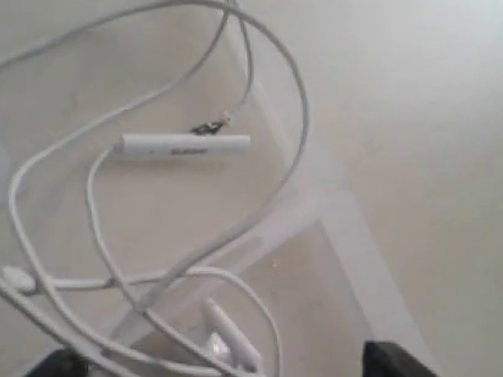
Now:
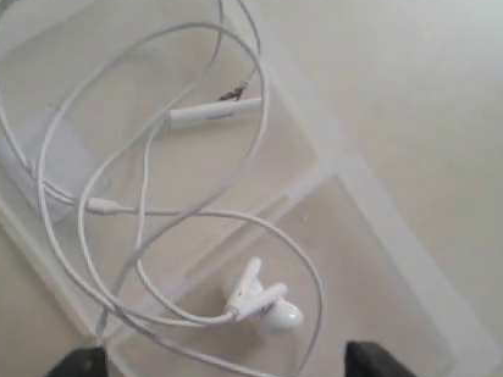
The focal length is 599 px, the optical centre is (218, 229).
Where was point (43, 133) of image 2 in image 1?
out of view
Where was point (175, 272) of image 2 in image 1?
[102, 318]
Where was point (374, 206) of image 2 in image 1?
[356, 258]
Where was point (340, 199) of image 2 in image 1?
[318, 245]
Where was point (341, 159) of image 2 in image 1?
[325, 195]
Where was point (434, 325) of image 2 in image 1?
out of view
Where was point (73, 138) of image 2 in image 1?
out of view
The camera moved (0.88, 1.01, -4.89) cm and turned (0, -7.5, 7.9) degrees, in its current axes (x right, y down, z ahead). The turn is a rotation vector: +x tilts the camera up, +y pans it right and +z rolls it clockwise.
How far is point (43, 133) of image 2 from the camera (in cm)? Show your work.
Match in image 1: out of view, so can't triangulate
Estimated depth ≈ 19.5 cm
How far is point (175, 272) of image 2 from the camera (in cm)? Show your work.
Match in image 1: (102, 318)
Lens distortion: small
Without the rotation = (102, 318) rotated by (0, 7.5, -7.9) degrees = (195, 326)
Shift in y = 326 - 272 = 54 px
Pixels from centre = 326 - 229 = 97 px
Depth = (focal length × move down - pixels from centre × move ahead) / shift = (599 × 1.01 - 97 × (-4.89)) / 54 = (604.99 - (-474.33)) / 54 = 1079.32 / 54 = 20.0 cm
